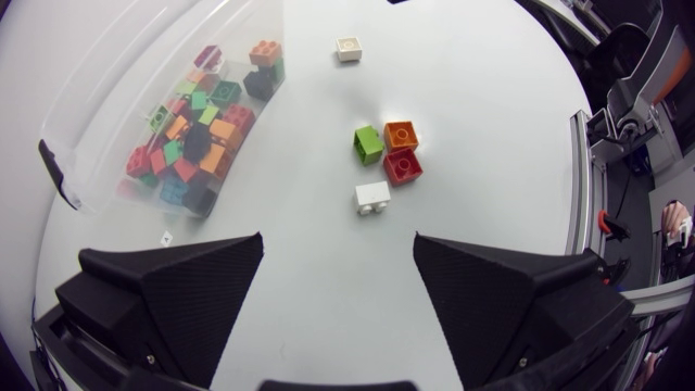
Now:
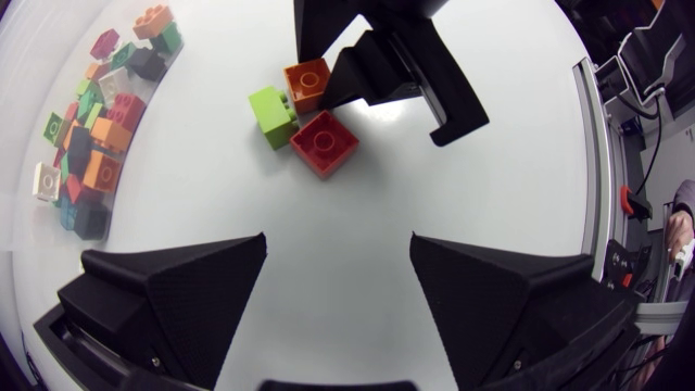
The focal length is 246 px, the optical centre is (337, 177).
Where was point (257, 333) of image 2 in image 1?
[339, 290]
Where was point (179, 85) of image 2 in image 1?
[286, 108]
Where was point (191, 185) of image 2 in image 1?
[301, 182]
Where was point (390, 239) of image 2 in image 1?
[432, 229]
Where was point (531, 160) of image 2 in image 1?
[526, 189]
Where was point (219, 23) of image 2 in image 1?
[314, 65]
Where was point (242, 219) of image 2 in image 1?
[340, 209]
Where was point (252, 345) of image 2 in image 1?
[333, 300]
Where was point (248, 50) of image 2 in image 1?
[341, 93]
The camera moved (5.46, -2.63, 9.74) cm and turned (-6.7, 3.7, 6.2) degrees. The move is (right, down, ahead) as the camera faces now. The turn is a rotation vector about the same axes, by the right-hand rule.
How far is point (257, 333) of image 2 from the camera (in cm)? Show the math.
Match in image 1: (339, 290)
Lens distortion: too large to triangulate
Depth by eye ≈ 14.4 cm
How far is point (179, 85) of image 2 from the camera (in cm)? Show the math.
Match in image 1: (286, 108)
Lens distortion: too large to triangulate
Depth by eye ≈ 18.6 cm
